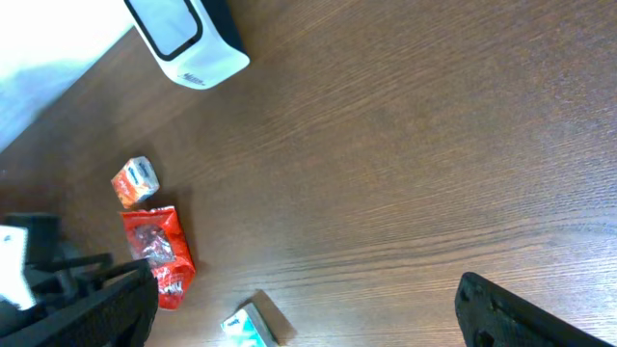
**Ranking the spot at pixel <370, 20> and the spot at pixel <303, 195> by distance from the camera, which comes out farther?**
the spot at pixel <303, 195>

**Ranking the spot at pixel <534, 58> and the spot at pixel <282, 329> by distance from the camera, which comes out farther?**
the spot at pixel <282, 329>

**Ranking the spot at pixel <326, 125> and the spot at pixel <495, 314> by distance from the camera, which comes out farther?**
the spot at pixel <326, 125>

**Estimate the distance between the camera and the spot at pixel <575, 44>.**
~23.9 cm

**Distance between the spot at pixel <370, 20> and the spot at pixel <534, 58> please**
~14.4 cm

